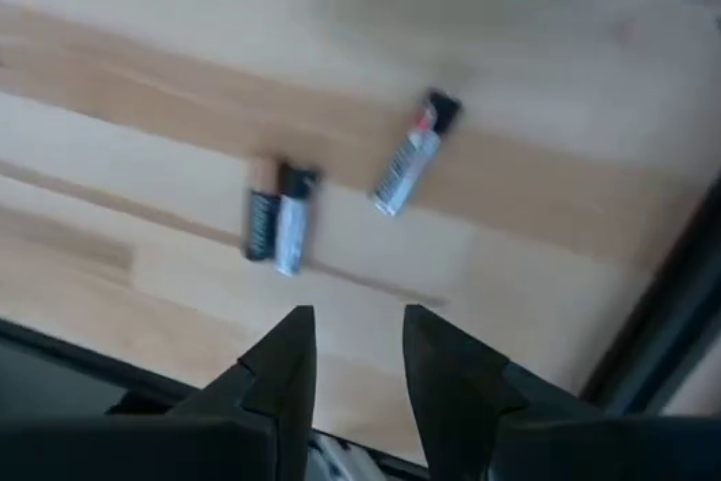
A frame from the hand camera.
<question>Left or right of the claw is the black-and-silver battery at (437,116)?</question>
<answer>Right</answer>
<question>Going 15 centimetres along the direction the fingers point: short of the black-and-silver battery at (437,116) still?</question>
<answer>No</answer>
<question>In the camera's picture, would you move the gripper up or down to point at the black-and-silver battery at (437,116)?</question>
<answer>Up</answer>
